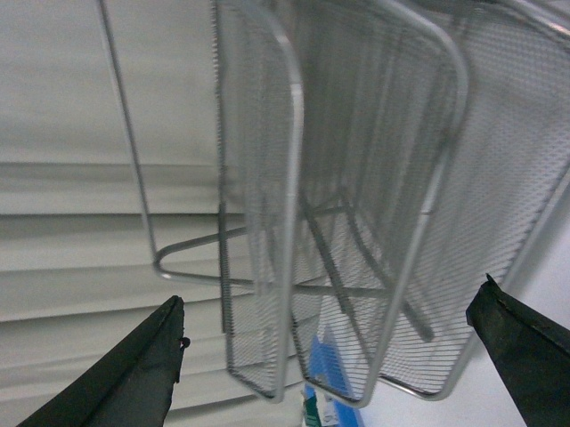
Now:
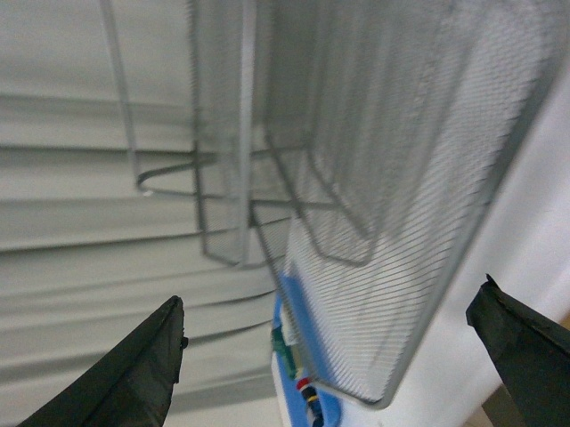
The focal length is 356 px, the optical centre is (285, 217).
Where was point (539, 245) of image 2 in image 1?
out of view
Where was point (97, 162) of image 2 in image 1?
[112, 227]
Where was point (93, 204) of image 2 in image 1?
[106, 270]
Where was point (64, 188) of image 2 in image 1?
[75, 255]
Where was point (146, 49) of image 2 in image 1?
[167, 107]
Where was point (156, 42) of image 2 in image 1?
[178, 99]
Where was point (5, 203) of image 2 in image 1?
[11, 273]
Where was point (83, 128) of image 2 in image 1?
[97, 193]
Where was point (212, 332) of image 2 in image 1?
[234, 397]
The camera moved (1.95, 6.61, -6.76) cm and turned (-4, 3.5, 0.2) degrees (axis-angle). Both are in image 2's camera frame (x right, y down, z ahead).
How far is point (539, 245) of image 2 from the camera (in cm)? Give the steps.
In image 1: out of view, so can't triangulate
Estimated depth ≈ 21.2 cm
